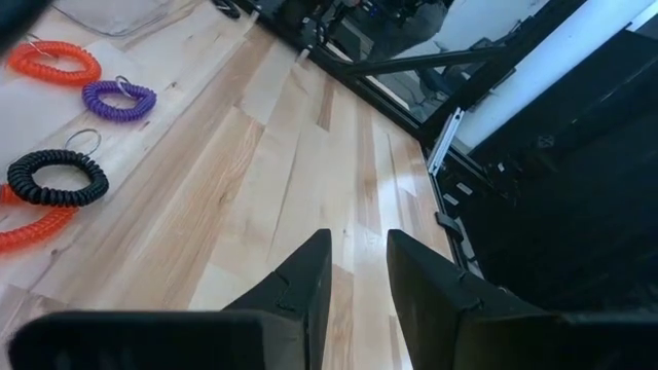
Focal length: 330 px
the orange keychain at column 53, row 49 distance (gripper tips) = 308 millimeters.
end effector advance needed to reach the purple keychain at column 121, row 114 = 173 millimeters.
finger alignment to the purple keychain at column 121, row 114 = Left 180 millimeters, then up 20 millimeters.
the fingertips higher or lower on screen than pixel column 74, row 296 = Higher.
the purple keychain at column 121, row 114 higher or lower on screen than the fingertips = Higher.
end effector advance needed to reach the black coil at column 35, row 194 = 70 millimeters.
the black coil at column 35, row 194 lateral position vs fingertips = Left 171 millimeters.
